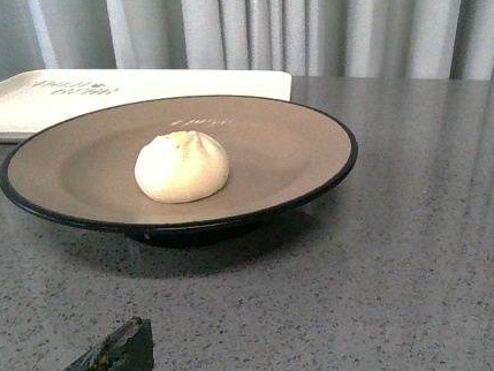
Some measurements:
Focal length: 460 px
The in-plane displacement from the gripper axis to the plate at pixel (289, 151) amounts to 0.010m to the left and 0.052m down.
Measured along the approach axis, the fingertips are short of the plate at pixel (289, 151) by 0.251m.
